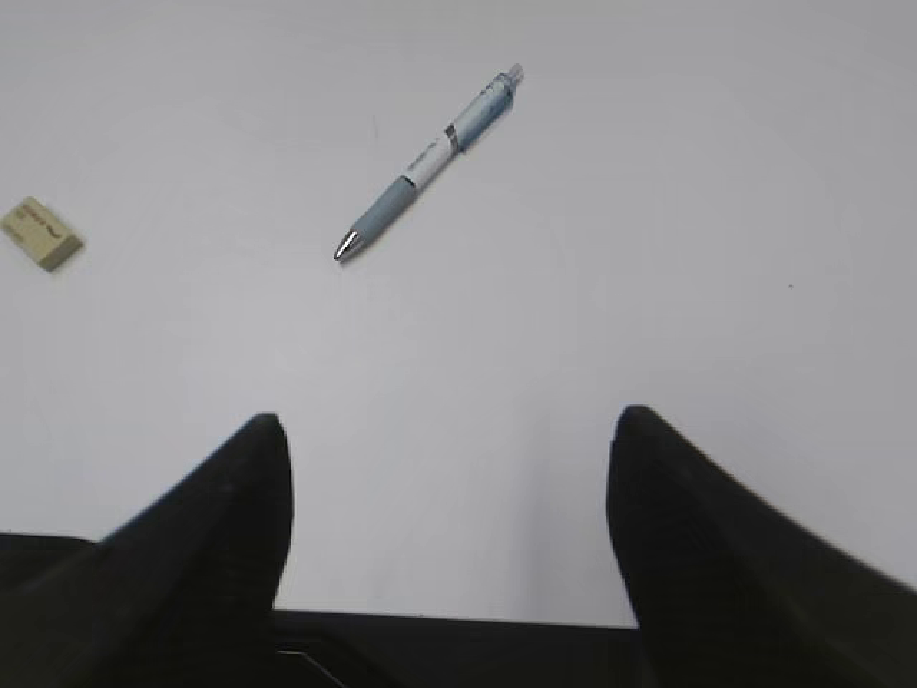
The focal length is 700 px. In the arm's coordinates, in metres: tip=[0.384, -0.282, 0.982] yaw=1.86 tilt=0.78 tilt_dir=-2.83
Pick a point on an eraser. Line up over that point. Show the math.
Eraser: at (30, 222)
Where the gripper would land: (459, 530)
Error right in the picture: about -0.201 m
Error up in the picture: about 0.142 m
Picture right, in the arm's axes = (cos(yaw), sin(yaw)) = (cos(1.86), sin(1.86)) = (-0.285, 0.958)
Picture up, in the arm's axes = (-sin(yaw), cos(yaw)) = (-0.958, -0.285)
Move = error right * picture right + error up * picture up = -0.201 * (-0.285, 0.958) + 0.142 * (-0.958, -0.285) = (-0.079, -0.233) m
Goal = tip + move = (0.384, -0.282) + (-0.079, -0.233) = (0.305, -0.515) m
Length of the move = sqrt((-0.079)^2 + (-0.233)^2) = 0.246 m
Already lined up (within 0.02 m)? 0.246 >= 0.02, so no
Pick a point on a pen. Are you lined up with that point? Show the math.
Pen: at (495, 99)
Where the gripper would land: (459, 530)
Error right in the picture: about 0.023 m
Error up in the picture: about 0.212 m
Picture right, in the arm's axes = (cos(yaw), sin(yaw)) = (cos(1.86), sin(1.86)) = (-0.285, 0.958)
Picture up, in the arm's axes = (-sin(yaw), cos(yaw)) = (-0.958, -0.285)
Move = error right * picture right + error up * picture up = 0.023 * (-0.285, 0.958) + 0.212 * (-0.958, -0.285) = (-0.210, -0.038) m
Goal = tip + move = (0.384, -0.282) + (-0.210, -0.038) = (0.174, -0.320) m
Length of the move = sqrt((-0.210)^2 + (-0.038)^2) = 0.213 m
Lined up (within 0.02 m)? 0.213 >= 0.02, so no
